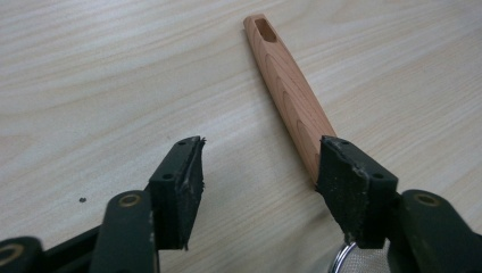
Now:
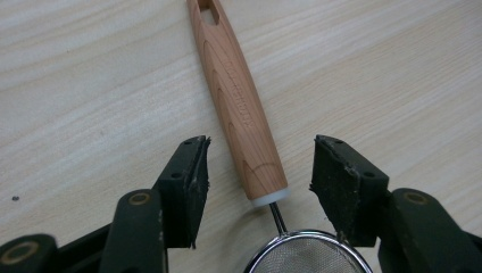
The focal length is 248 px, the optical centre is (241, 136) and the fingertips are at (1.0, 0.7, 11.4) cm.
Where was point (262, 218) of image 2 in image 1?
[328, 224]
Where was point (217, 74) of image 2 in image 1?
[281, 80]
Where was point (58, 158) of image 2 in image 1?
[126, 161]
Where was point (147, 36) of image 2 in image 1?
[209, 56]
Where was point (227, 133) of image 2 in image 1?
[296, 131]
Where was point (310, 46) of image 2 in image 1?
[352, 64]
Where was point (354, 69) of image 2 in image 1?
[393, 84]
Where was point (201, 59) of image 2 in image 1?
[261, 72]
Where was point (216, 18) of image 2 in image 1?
[274, 38]
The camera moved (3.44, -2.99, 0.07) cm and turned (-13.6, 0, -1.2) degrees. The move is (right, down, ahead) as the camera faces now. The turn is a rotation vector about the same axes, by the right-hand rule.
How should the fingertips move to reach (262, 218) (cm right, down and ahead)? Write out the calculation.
Match in image 1: (328, 224)
Lens distortion: small
Without the rotation = (328, 224) rotated by (13.6, 0, 1.2) degrees = (322, 163)
Shift in x = 322 − 262 = 60 px
Pixels from centre = 322 − 241 = 81 px
Depth = (focal length × move right − pixels from centre × move ahead) ÷ shift = (248 × 3.44 − 81 × 0.07) ÷ 60 = (853.12 − 5.67) ÷ 60 = 847.45 ÷ 60 = 14.1 cm
Right of the camera = (x − centre x) × depth ÷ focal length = (262 − 241) × 14.1 ÷ 248 = 1.2 cm
Down from the camera = (y − centre y) × depth ÷ focal length = (218 − 136) × 14.1 ÷ 248 = 4.7 cm
Offset = (right, down, depth) − fingertips = (1.2, 4.7, 14.1) − (1.0, 0.7, 11.4) = (0.2, 4.0, 2.7) cm
Is that point where the fingertips would close? no
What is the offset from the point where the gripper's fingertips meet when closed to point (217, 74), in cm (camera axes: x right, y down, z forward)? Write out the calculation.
Match in image 1: (281, 80)
Lens distortion: small
Without the rotation = (281, 80) rotated by (13.6, 0, 1.2) degrees = (286, 14)
Shift in x = 286 − 217 = 69 px
Pixels from centre = 286 − 241 = 45 px
Depth = (focal length × move right − pixels from centre × move ahead) ÷ shift = (248 × 3.44 − 45 × 0.07) ÷ 69 = (853.12 − 3.15) ÷ 69 = 849.97 ÷ 69 = 12.3 cm
Right of the camera = (x − centre x) × depth ÷ focal length = (217 − 241) × 12.3 ÷ 248 = -1.2 cm
Down from the camera = (y − centre y) × depth ÷ focal length = (74 − 136) × 12.3 ÷ 248 = -3.1 cm
Offset = (right, down, depth) − fingertips = (-1.2, -3.1, 12.3) − (1.0, 0.7, 11.4) = (-2.2, -3.8, 0.9) cm
Is that point where the fingertips would close? no
